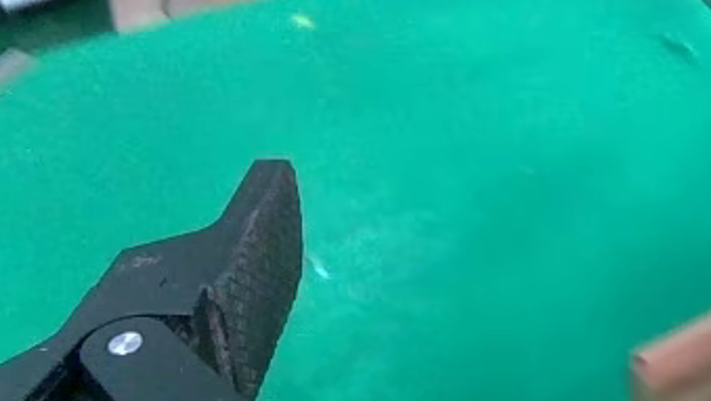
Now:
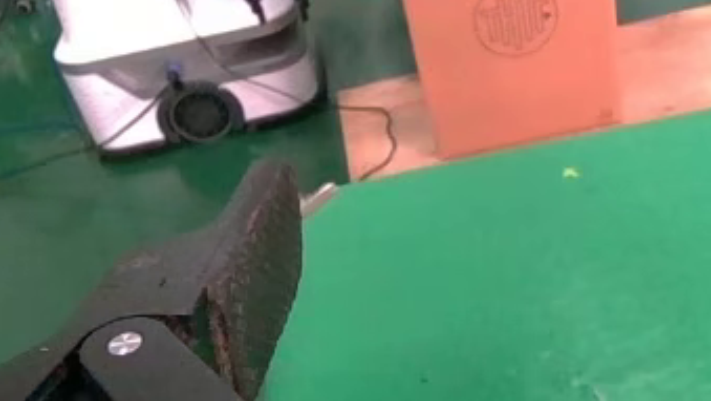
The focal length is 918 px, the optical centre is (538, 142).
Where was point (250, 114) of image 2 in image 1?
[7, 0]
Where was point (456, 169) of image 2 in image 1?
[164, 25]
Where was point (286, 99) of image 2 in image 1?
out of view
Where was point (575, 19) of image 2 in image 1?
out of view
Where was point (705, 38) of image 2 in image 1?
out of view
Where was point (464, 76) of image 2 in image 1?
out of view
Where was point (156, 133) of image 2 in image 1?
out of view
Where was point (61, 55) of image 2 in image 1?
out of view
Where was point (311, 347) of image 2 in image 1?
out of view
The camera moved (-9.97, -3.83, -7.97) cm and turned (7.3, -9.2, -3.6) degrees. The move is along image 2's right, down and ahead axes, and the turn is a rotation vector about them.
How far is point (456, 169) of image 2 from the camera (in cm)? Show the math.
In image 1: (164, 25)
Lens distortion: small
Corrected for the turn = (164, 25) rotated by (-7.3, 9.2, 3.6) degrees = (333, 128)
Parallax in x = 333 - 456 = -123 px
Pixels from centre = 333 - 538 = -205 px
Depth = (focal length · move right - pixels from centre · move ahead) / parallax = (918 · (-9.97) - (-205) · (-7.97)) / (-123) = (-9152.46 - 1633.85) / (-123) = -10786.31 / (-123) = 87.7 cm
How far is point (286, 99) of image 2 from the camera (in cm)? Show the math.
In image 1: out of view, so can't triangulate
Depth by eye ≈ 220.3 cm
